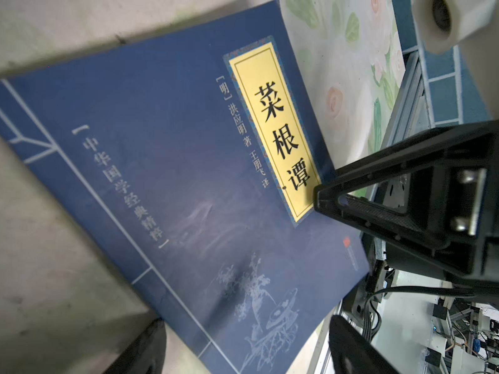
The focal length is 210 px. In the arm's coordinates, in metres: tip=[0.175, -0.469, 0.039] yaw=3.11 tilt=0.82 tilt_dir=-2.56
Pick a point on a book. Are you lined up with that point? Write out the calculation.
Book: at (166, 133)
Spot straight below the gripper: (223, 311)
Error right in the image ≈ -0.027 m
Error up in the image ≈ 0.078 m
Image right, in the arm's axes = (cos(yaw), sin(yaw)) = (cos(3.11), sin(3.11)) = (-1.000, 0.032)
Image up, in the arm's axes = (-sin(yaw), cos(yaw)) = (-0.032, -1.000)
Move = error right × image right + error up × image up = -0.027 × (-1.000, 0.032) + 0.078 × (-0.032, -1.000) = (0.025, -0.079) m
New position = tip + move = (0.175, -0.469) + (0.025, -0.079) = (0.200, -0.548) m
Distance to move = √(0.025² + (-0.079)²) = 0.083 m
Lined up (within 0.02 m)? 0.083 ≥ 0.02, so no
